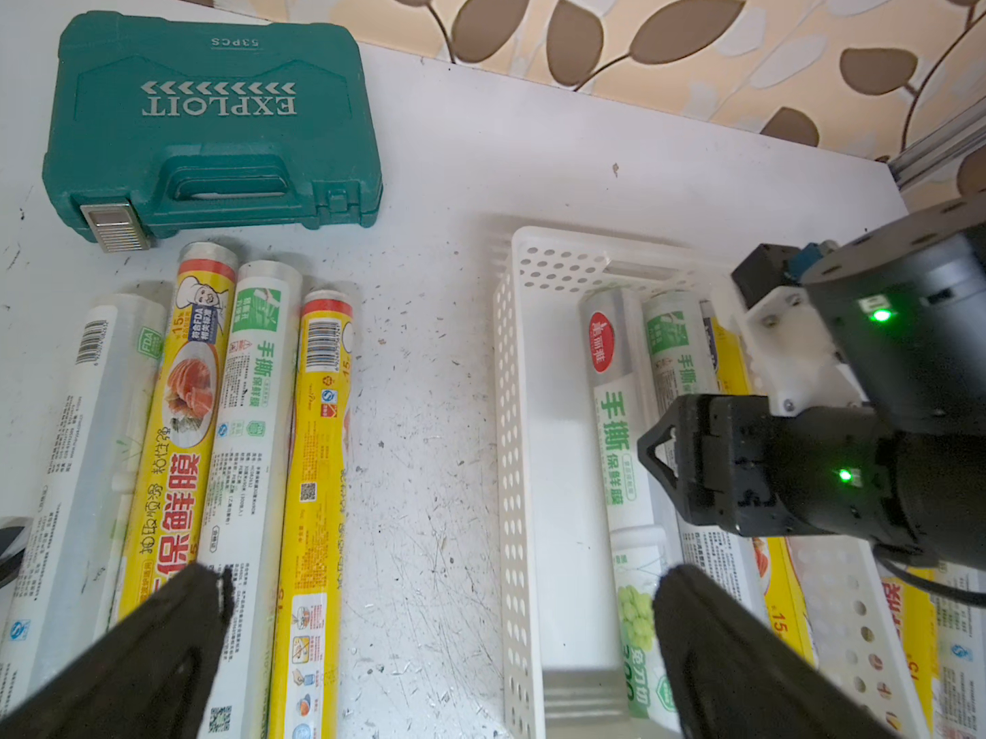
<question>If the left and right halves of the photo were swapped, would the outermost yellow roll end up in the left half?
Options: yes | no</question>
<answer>no</answer>
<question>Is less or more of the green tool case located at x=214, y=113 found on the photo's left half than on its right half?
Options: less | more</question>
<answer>more</answer>
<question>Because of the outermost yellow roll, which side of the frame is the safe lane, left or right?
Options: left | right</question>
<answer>right</answer>
